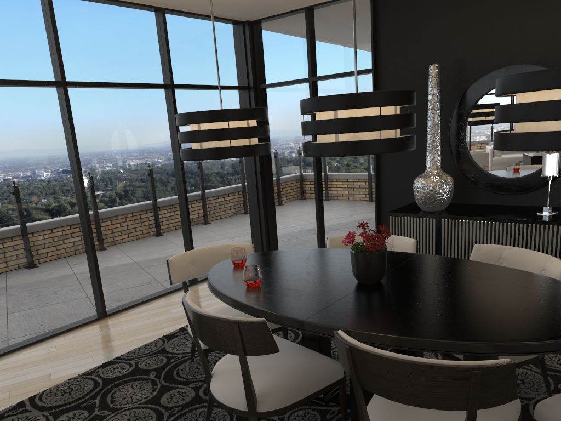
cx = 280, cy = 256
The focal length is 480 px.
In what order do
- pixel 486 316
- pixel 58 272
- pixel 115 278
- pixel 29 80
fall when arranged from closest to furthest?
pixel 486 316, pixel 29 80, pixel 58 272, pixel 115 278

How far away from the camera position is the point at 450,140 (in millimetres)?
4390

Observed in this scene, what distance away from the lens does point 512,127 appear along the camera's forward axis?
160 inches

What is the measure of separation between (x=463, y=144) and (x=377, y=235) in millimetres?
2465

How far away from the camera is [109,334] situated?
4.04m

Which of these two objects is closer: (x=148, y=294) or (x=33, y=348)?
(x=33, y=348)

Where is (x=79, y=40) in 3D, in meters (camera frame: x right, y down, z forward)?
(-1.67, -1.80, 4.02)

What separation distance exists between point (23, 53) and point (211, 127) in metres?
2.07

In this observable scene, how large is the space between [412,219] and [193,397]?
7.88ft

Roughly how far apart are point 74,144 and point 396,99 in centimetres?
297

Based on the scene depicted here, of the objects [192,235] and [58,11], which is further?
[192,235]

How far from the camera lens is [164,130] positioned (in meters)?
4.77

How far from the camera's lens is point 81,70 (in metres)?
4.06

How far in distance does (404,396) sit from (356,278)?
2.88 ft

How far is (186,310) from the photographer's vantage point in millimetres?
2322

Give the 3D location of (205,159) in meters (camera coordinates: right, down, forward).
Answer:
(-0.41, -0.53, 2.65)

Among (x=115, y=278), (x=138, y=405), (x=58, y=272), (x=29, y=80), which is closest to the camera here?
(x=138, y=405)

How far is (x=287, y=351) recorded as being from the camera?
249cm

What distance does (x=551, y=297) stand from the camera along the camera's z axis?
82.1 inches

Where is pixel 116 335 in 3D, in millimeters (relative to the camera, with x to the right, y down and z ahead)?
(-1359, 651, 4020)

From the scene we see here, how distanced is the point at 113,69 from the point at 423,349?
3.77 meters

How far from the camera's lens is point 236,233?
18.7 ft
